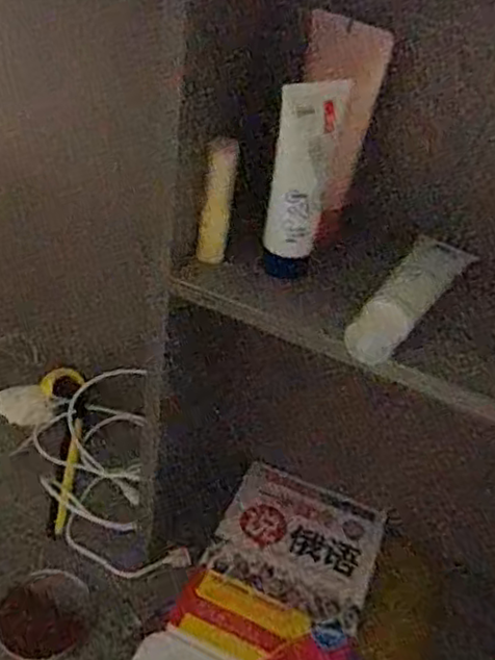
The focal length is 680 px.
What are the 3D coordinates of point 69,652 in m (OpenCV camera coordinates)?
(-0.124, 0.216, 0.482)

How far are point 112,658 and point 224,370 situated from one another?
0.27 metres

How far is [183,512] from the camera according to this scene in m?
0.57

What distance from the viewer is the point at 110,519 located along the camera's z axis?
56.1 centimetres

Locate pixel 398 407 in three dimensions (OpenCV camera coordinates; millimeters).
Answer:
(134, 65, 635)

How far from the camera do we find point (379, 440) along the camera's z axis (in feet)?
2.05

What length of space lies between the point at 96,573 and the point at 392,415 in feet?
0.94

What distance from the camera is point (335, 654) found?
0.49m

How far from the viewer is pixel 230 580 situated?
52.5 centimetres

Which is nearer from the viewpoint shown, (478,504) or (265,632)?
(265,632)

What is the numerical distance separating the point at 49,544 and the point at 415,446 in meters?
0.32

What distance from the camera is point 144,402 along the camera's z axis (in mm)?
643

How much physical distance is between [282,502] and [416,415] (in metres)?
0.14

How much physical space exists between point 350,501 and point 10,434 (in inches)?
12.03

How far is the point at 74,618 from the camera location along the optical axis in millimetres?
499

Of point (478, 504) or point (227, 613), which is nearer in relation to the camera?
point (227, 613)

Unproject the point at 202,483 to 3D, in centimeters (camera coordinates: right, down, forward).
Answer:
(-4.1, 12.6, 59.2)

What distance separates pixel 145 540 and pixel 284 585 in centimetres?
11.2

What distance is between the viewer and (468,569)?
538 mm

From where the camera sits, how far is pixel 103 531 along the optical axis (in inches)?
21.76
